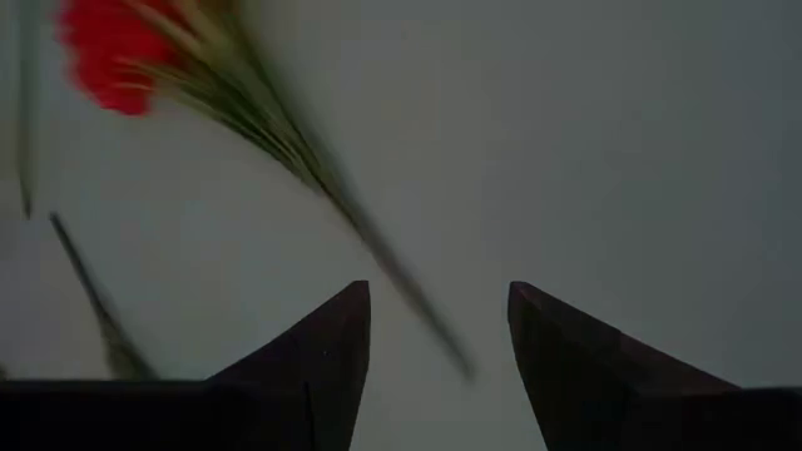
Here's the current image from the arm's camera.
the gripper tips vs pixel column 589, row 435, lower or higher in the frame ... Higher.
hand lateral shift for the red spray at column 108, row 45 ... Left 17.3 cm.
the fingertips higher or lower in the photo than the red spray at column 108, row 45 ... Lower.
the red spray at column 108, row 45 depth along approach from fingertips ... 14.6 cm.
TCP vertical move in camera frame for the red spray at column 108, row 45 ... Up.
